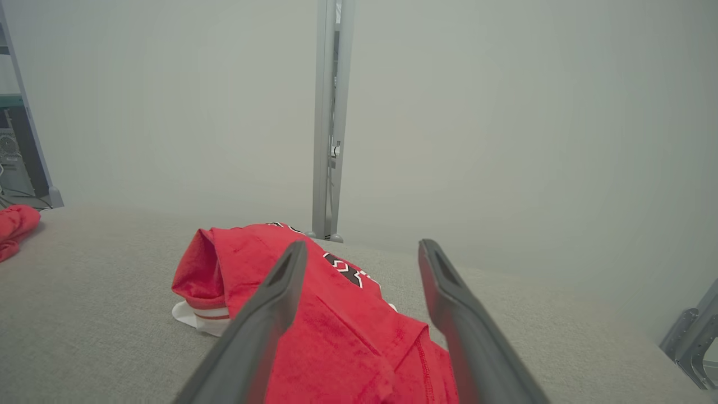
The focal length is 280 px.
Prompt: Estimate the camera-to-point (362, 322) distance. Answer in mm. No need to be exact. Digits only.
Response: 235

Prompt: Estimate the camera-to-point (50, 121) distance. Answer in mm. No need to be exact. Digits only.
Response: 818

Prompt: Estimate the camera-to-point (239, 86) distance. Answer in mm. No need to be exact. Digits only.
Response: 678

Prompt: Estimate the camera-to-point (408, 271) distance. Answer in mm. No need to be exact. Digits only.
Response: 411

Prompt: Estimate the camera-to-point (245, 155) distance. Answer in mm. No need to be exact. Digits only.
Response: 740

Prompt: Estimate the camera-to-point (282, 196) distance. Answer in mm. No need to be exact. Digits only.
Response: 762

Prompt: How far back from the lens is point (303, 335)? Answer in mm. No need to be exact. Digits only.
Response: 198

